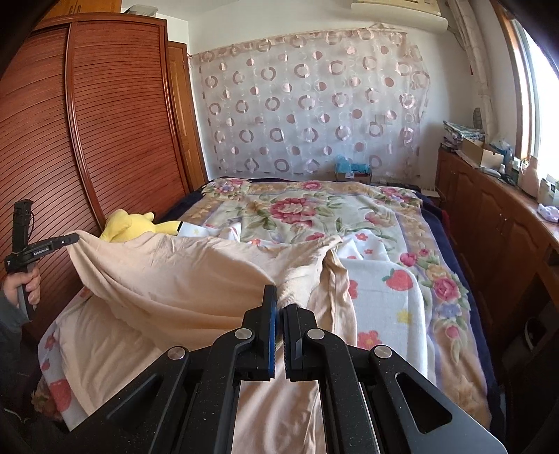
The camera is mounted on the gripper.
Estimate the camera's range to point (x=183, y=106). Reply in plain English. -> Maybe 171.5 cm.
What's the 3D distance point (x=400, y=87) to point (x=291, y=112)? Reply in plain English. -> Looks like 100.7 cm.
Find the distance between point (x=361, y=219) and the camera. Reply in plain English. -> 94.2 cm or so.
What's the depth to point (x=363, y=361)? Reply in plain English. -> That's 6.5 cm.
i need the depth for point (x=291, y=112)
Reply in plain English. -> Close to 169.4 cm.
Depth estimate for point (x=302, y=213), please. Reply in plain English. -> 104.0 cm, roughly.
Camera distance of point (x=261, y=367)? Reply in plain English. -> Maybe 6.4 cm.
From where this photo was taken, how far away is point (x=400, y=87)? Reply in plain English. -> The depth is 124.2 cm.
